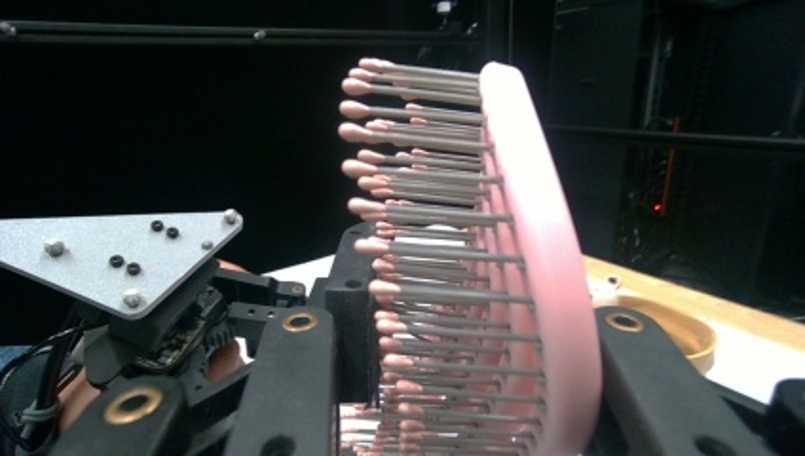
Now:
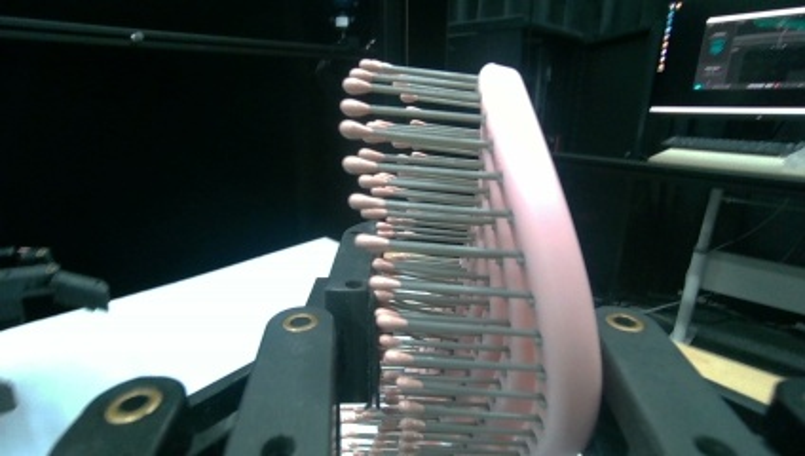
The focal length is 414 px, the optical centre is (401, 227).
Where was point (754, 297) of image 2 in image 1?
out of view
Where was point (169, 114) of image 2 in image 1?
[284, 107]
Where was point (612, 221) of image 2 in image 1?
[748, 213]
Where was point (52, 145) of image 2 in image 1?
[188, 138]
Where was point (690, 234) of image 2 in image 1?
out of view
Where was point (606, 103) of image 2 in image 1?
[745, 76]
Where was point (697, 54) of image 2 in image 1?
out of view
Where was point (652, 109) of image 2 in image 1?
out of view
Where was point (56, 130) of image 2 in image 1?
[192, 125]
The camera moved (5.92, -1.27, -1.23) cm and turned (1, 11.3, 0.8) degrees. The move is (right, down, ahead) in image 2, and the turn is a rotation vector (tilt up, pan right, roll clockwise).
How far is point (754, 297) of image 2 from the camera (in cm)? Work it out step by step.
Match in image 1: out of view, so can't triangulate
Depth by eye ≈ 137.6 cm
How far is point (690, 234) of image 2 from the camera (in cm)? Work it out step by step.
Match in image 1: out of view, so can't triangulate
Depth by eye ≈ 145.5 cm
